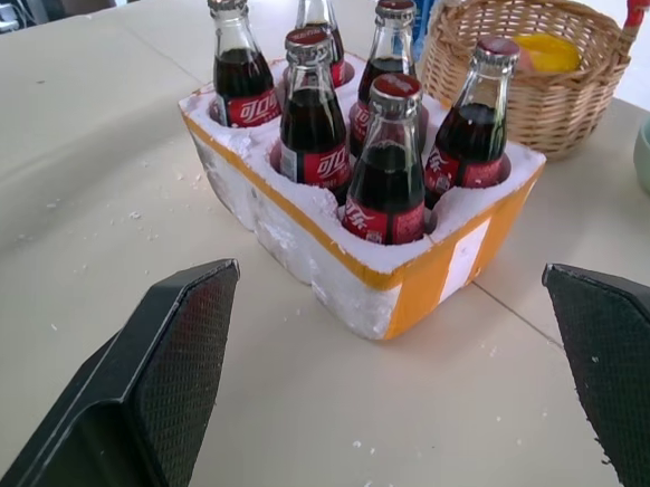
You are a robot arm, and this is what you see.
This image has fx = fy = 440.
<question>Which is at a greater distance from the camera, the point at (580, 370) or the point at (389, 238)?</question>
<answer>point at (389, 238)</answer>
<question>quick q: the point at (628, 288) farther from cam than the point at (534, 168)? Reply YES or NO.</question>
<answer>NO</answer>
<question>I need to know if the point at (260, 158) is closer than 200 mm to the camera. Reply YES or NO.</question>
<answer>NO</answer>
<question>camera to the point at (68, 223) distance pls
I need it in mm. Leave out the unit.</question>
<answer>424</answer>
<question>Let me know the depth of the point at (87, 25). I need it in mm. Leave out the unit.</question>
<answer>734</answer>
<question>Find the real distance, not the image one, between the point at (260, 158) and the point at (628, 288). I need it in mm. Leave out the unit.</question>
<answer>276</answer>
